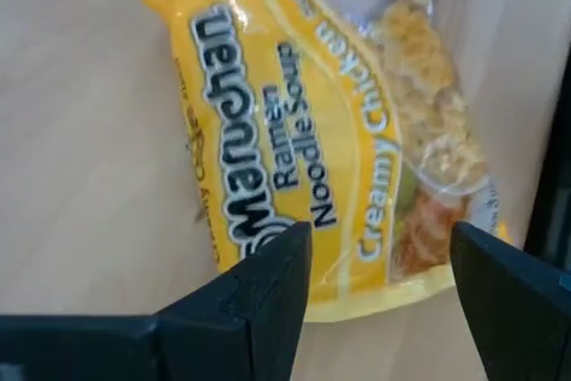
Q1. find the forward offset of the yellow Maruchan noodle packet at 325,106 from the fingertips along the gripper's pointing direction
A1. 5 centimetres

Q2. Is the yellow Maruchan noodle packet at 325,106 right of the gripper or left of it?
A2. left

